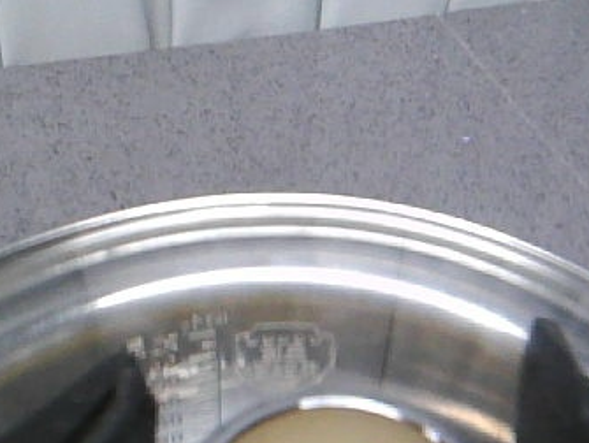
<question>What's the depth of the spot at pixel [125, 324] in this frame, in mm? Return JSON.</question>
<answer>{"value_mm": 212}</answer>
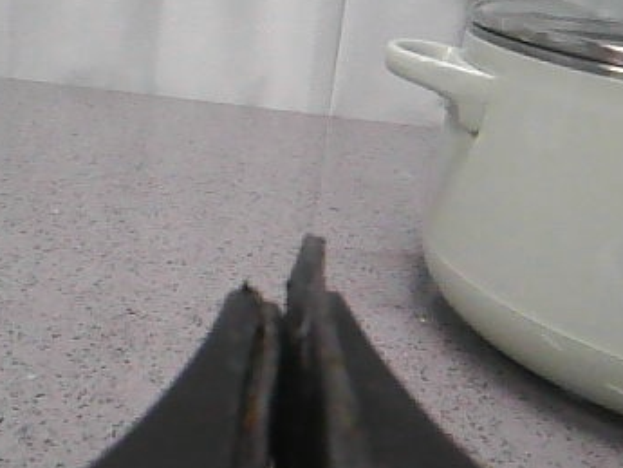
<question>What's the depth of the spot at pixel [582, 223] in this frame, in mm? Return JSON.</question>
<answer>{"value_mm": 318}</answer>
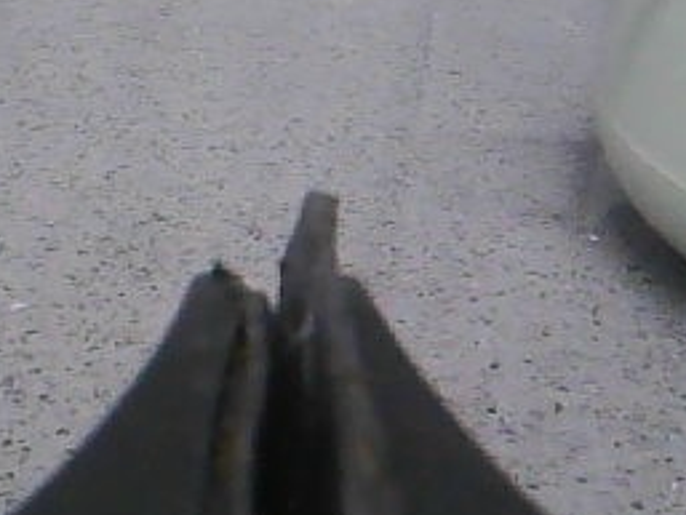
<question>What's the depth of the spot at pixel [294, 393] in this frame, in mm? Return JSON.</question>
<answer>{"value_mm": 114}</answer>
